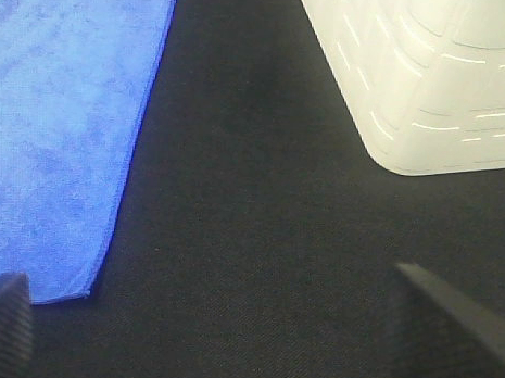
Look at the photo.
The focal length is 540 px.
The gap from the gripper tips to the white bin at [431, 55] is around 11.3 in.
